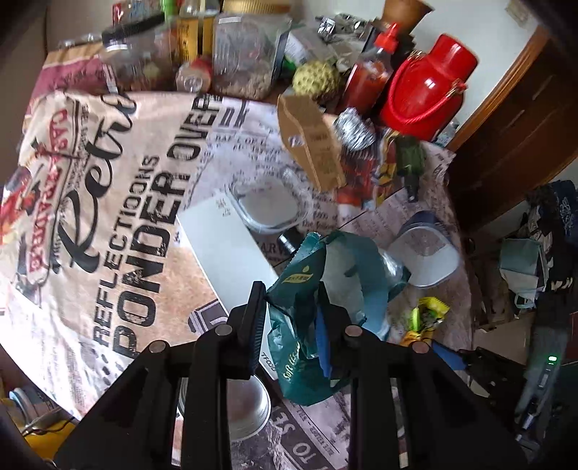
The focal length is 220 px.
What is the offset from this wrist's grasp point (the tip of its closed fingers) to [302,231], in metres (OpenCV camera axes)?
(0.012, -0.036, 0.079)

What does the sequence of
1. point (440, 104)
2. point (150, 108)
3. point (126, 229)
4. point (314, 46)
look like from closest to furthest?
point (126, 229) < point (440, 104) < point (150, 108) < point (314, 46)

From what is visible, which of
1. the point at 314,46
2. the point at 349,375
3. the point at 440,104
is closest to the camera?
the point at 349,375

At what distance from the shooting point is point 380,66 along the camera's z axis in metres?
0.229

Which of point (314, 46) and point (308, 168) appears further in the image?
point (314, 46)

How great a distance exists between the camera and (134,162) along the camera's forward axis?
202 mm

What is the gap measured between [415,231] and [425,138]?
0.176 metres

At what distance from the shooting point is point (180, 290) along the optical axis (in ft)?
0.542

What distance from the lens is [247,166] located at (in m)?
0.227

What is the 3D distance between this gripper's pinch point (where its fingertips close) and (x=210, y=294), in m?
0.078

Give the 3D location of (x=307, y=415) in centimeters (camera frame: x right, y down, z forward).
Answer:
(1.6, 15.6, 14.1)

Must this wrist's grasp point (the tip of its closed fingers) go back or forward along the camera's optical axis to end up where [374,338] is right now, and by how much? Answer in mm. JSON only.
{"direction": "back", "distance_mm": 61}

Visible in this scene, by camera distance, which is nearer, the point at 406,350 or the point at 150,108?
the point at 406,350

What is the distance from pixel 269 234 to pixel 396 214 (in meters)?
0.154

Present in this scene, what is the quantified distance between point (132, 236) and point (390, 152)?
33.6cm

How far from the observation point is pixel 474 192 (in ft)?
3.774

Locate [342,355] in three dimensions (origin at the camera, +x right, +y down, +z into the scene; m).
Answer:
(0.018, 0.042, 0.066)

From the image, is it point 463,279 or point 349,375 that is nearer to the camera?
point 349,375

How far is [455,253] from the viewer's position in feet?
0.529

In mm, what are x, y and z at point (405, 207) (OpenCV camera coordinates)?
(146, -32, 250)

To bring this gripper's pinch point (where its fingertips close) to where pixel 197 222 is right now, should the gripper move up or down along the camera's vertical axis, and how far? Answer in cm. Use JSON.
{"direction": "up", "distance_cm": 4.3}

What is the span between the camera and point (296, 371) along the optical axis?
0.097 metres

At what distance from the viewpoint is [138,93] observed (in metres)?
0.205

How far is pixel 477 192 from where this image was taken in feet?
3.697

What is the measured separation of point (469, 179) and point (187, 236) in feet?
5.768

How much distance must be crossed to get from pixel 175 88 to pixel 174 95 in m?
0.029

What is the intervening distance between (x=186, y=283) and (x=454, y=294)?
0.300m
